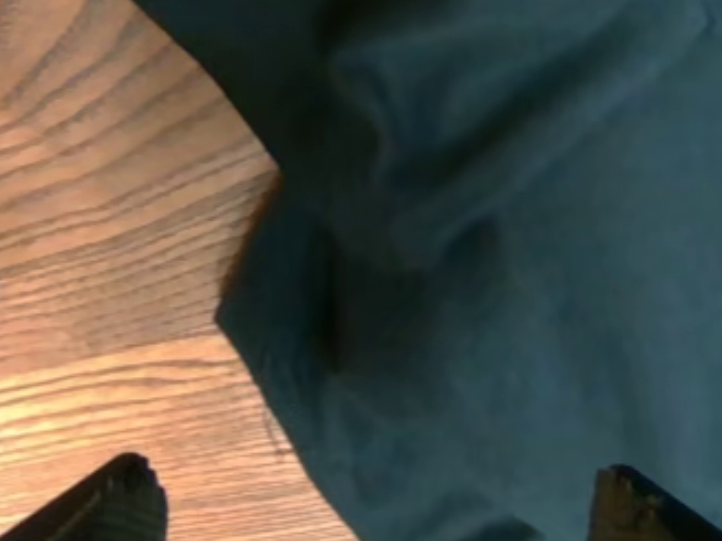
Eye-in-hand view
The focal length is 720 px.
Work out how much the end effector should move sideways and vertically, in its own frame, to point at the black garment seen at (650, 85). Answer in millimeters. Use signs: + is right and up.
70, 27

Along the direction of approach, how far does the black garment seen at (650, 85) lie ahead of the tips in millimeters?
110

